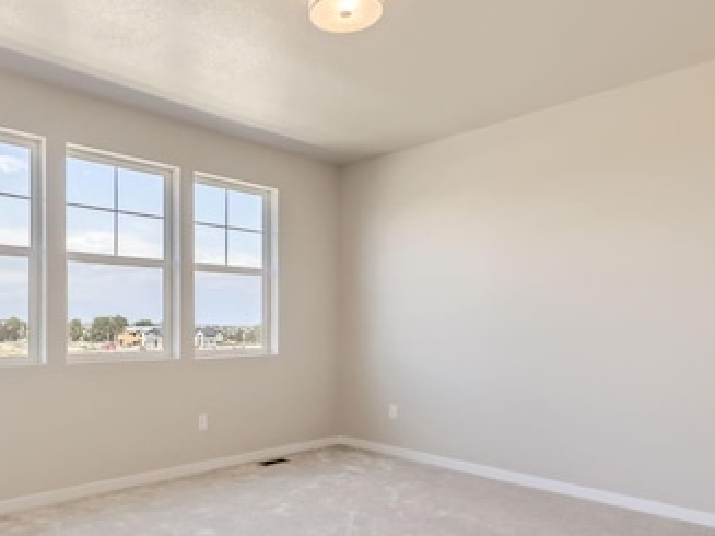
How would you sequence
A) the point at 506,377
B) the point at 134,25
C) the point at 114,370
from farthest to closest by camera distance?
the point at 506,377 > the point at 114,370 > the point at 134,25

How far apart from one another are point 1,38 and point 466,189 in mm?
3321

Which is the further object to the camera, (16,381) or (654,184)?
(654,184)

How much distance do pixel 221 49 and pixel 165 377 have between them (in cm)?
223

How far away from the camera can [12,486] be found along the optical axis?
3160 millimetres

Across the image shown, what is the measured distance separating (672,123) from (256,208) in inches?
117

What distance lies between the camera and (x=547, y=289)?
174 inches

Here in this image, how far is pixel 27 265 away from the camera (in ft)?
11.4

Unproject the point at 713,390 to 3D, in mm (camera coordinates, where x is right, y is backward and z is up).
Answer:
(2003, -3694, -732)

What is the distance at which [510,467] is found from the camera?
440 cm

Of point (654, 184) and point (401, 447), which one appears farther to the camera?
point (401, 447)

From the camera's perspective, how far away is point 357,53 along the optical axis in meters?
3.47

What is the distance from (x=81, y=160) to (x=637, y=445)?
13.2ft

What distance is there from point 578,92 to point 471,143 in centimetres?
86

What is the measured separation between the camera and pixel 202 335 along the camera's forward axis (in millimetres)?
4489

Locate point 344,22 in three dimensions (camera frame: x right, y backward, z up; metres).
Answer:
(-0.08, -2.75, 1.04)

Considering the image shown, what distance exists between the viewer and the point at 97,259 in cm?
383

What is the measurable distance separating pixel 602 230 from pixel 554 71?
1073mm

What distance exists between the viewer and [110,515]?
3.17 metres

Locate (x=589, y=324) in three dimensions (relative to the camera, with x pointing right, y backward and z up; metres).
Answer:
(1.50, -4.20, -0.41)

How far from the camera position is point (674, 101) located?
3.99 metres

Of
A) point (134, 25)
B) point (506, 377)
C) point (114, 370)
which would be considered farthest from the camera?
point (506, 377)

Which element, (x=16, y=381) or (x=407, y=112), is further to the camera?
(x=407, y=112)
